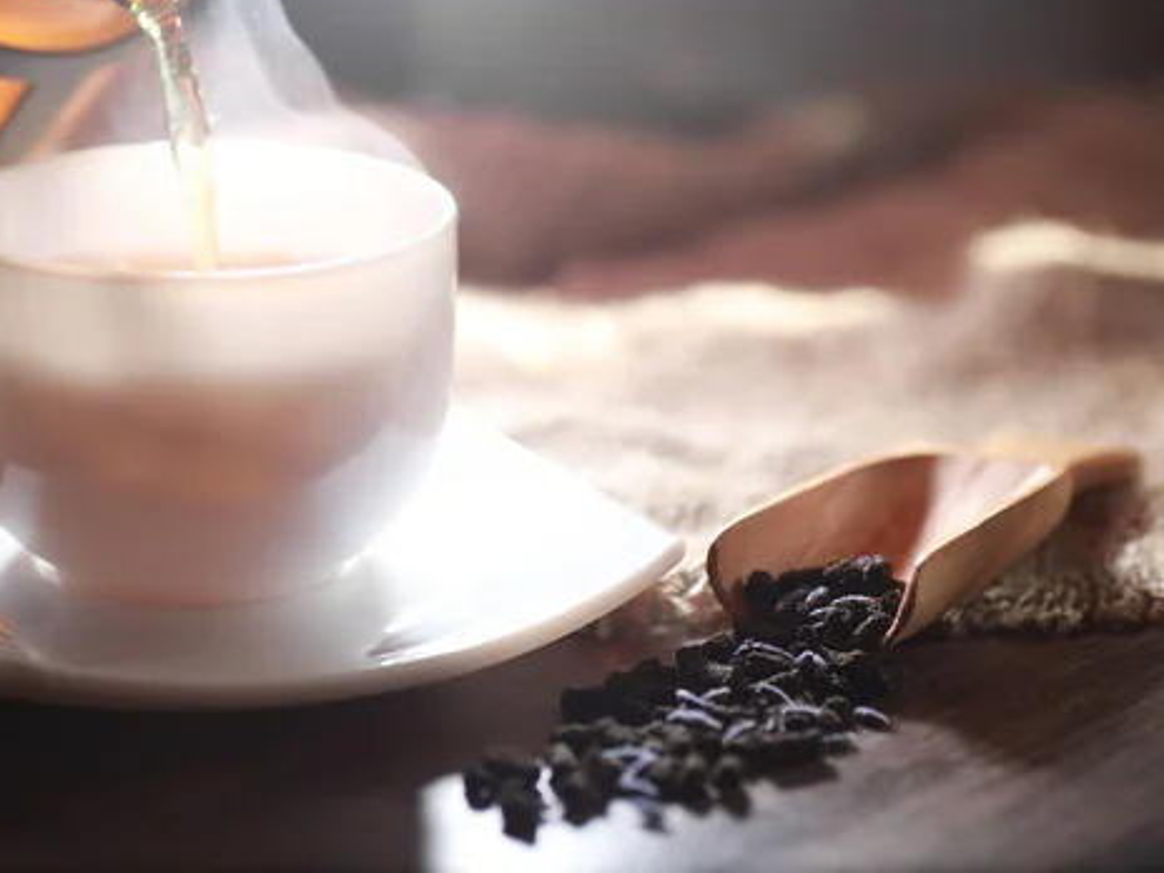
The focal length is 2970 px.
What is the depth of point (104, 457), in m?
0.472
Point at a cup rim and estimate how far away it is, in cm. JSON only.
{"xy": [191, 279], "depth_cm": 46.4}
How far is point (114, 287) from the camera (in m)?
0.464
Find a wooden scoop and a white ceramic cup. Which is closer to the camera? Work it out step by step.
Wooden scoop: pixel (919, 520), depth ≈ 53.6 cm
White ceramic cup: pixel (176, 367), depth ≈ 46.6 cm
Depths: 46.6 < 53.6
Answer: white ceramic cup
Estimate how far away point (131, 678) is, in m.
0.461
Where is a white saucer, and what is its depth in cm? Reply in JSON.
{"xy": [287, 650], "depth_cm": 47.7}
